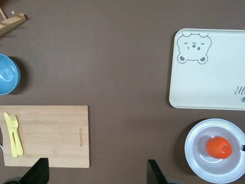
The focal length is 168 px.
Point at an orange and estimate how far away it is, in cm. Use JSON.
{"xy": [218, 147], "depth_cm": 56.8}
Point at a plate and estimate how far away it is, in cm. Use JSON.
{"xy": [234, 170], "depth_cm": 61.5}
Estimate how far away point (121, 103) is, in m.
0.602
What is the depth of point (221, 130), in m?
0.592
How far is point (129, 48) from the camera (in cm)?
57.0
